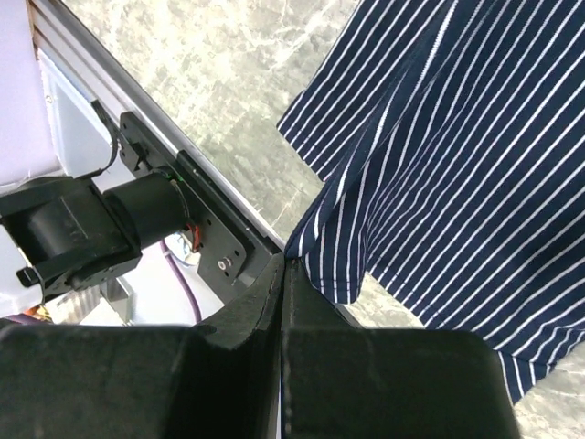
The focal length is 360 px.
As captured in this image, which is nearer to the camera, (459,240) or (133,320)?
(459,240)

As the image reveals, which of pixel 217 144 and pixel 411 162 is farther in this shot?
pixel 217 144

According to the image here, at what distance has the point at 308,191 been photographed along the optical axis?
10.06 inches

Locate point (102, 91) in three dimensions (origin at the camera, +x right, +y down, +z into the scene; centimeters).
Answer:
(-21.5, -13.7, 38.9)

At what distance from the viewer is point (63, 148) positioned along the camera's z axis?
53.7cm

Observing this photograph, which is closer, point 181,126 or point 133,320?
point 181,126

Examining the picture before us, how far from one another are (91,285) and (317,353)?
305 millimetres

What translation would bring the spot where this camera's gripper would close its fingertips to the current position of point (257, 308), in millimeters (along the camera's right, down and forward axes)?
(-5, 4, -61)

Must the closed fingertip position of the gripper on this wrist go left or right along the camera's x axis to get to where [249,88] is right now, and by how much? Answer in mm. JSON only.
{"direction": "left", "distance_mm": 29}

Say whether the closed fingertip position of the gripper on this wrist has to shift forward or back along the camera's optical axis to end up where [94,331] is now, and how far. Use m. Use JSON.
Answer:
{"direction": "back", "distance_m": 0.115}

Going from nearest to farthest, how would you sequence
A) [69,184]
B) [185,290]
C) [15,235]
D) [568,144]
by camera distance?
1. [568,144]
2. [15,235]
3. [69,184]
4. [185,290]

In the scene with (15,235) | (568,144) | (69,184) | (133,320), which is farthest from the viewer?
(133,320)

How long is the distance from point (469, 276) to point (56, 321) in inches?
29.24

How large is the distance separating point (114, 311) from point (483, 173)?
2.504 ft

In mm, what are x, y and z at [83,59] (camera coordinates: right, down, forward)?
(-235, -172, 387)

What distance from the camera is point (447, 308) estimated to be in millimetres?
206

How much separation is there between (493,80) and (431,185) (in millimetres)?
56

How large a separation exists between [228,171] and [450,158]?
0.187 metres

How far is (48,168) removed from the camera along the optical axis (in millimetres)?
583

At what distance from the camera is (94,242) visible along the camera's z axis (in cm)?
26.6

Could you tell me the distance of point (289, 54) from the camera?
0.217 m

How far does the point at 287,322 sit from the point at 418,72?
0.136 m

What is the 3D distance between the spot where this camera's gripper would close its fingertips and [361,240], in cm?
8.0

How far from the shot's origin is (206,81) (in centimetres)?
27.7

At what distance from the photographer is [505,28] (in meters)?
0.146

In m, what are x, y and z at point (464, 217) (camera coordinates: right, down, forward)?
(0.085, 0.000, 0.184)

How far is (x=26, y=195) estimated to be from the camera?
0.251m
